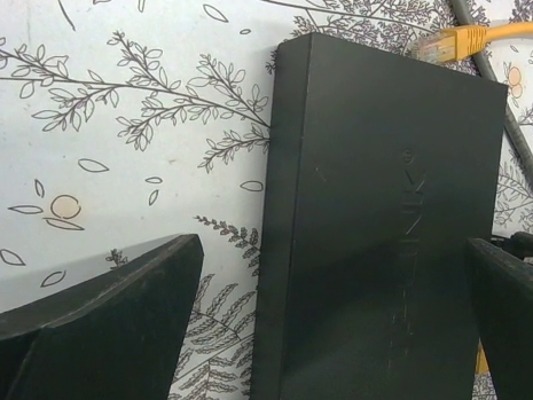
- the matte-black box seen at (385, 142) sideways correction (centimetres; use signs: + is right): 1.9
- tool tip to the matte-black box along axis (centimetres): 3.5
